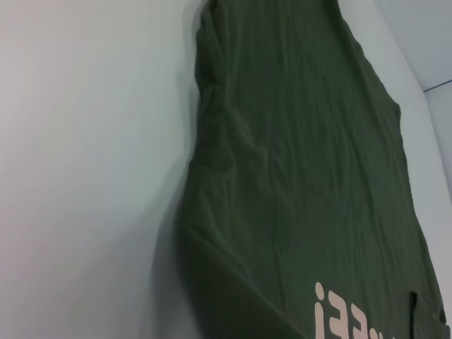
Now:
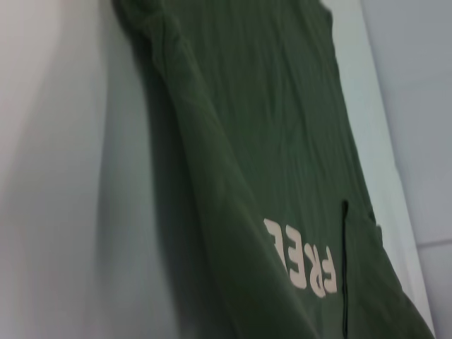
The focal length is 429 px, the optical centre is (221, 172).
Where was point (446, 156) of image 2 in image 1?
out of view
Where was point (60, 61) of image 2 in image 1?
[147, 228]
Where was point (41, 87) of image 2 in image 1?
[126, 261]
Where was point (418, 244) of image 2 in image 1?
out of view
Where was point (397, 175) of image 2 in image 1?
out of view
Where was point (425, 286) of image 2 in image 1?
out of view
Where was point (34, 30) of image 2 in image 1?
[126, 198]
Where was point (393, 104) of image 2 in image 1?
out of view
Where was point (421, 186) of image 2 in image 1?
out of view
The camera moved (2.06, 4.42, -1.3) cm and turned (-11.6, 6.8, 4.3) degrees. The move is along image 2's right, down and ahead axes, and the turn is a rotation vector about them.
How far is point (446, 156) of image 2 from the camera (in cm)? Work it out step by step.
In image 1: out of view, so can't triangulate
Estimated depth ≈ 92.0 cm
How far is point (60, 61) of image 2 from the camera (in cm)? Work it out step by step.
In image 1: (147, 228)
Lens distortion: small
With the camera's turn undone = (147, 228) rotated by (11.6, -6.8, -4.3) degrees = (95, 149)
Parallax in y = 149 - 61 = 88 px
Pixels from centre = 149 - 172 = -23 px
Depth = (focal length × move down - pixels from centre × move ahead) / parallax = (429 × 4.42 - (-23) × (-1.3)) / 88 = (1896.18 - 29.9) / 88 = 1866.28 / 88 = 21.2 cm
